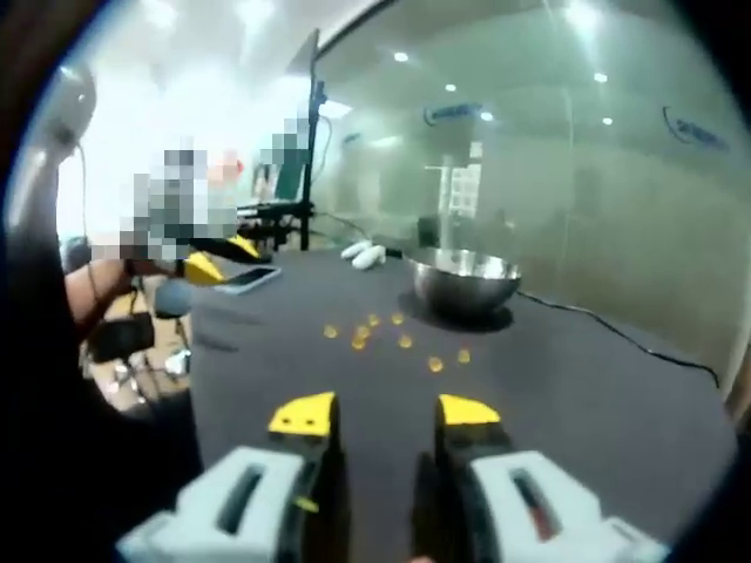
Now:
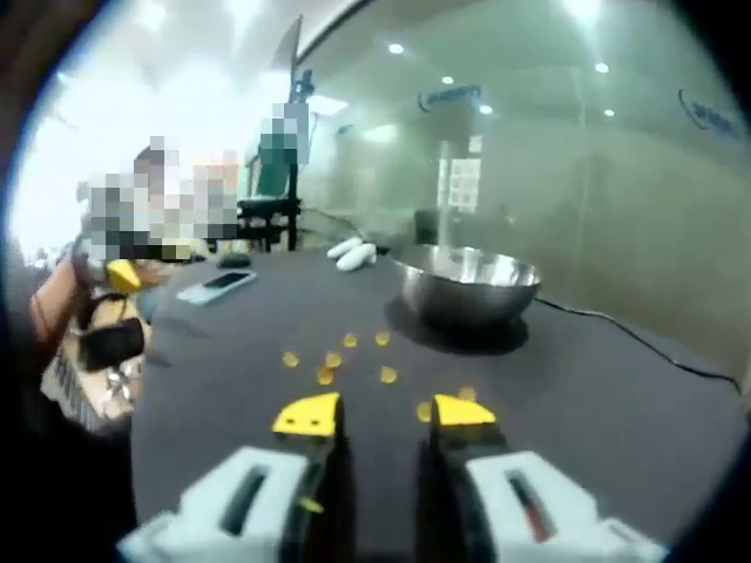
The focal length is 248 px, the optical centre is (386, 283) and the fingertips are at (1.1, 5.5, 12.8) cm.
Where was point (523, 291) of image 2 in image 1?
[509, 284]
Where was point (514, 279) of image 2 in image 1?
[503, 276]
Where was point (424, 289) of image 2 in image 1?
[432, 280]
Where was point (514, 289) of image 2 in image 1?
[502, 282]
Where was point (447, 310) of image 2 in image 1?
[449, 297]
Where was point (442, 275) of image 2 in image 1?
[446, 270]
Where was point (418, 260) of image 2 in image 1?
[425, 260]
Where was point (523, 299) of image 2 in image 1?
[509, 290]
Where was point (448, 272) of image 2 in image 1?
[450, 269]
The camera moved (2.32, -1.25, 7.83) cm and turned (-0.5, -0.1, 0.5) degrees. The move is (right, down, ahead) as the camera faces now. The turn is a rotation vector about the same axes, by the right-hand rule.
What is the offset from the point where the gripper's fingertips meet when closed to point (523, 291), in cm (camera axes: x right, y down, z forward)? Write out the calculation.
In image 1: (509, 284)
Lens distortion: too large to triangulate
Depth ≈ 22.1 cm
Right of the camera ≈ 13.8 cm
Down from the camera ≈ 0.8 cm
From the fingertips = (right, down, depth) - fingertips = (13.8, 0.8, 22.1) - (1.1, 5.5, 12.8) = (12.7, -4.7, 9.3) cm
If I closed now, would that point be between the fingertips? no
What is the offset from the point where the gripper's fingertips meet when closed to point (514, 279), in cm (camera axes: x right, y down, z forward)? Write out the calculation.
In image 1: (503, 276)
Lens distortion: small
Corrected for the turn = (503, 276) rotated by (0.5, 0.1, -0.5) degrees = (503, 273)
Parallax in x = 503 - 514 = -11 px
Pixels from centre = 503 - 386 = 117 px
Depth = (focal length * move right - pixels from centre * move ahead) / parallax = (248 * 2.32 - 117 * 7.83) / (-11) = (575.36 - 916.11) / (-11) = -340.75 / (-11) = 31.0 cm
Right of the camera ≈ 17.7 cm
Down from the camera ≈ -0.5 cm
From the fingertips = (right, down, depth) - fingertips = (17.7, -0.5, 31.0) - (1.1, 5.5, 12.8) = (16.6, -6.0, 18.2) cm
If I closed now, would that point be between the fingertips? no
